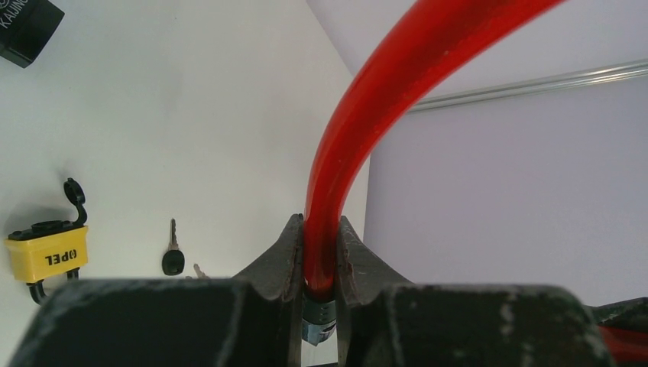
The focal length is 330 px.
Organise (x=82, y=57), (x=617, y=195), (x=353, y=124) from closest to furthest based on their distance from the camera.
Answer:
1. (x=353, y=124)
2. (x=82, y=57)
3. (x=617, y=195)

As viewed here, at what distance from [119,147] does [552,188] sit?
86.0cm

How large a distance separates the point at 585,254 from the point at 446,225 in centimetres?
29.1

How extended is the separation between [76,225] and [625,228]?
0.928 metres

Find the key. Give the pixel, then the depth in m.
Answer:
(173,256), 0.371 m

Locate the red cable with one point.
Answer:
(359, 123)

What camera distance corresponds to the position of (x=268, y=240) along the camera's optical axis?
0.531 meters

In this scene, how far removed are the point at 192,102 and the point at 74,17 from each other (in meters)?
0.138

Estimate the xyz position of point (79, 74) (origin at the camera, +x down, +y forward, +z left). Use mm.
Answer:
(-101, 300, 228)

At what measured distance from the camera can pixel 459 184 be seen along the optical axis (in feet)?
2.856

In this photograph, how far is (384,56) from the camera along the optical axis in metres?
0.064

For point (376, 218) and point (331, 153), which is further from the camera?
point (376, 218)

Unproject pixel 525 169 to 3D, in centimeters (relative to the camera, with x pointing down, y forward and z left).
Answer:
(-3.7, 80.8, -49.3)

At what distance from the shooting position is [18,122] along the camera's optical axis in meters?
0.260

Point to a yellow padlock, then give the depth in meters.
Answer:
[46, 256], 0.248 meters

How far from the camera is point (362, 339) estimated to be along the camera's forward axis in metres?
0.052

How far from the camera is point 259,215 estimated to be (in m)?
0.516

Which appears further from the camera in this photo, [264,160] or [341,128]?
[264,160]

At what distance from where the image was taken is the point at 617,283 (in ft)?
2.146

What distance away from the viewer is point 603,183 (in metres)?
0.723
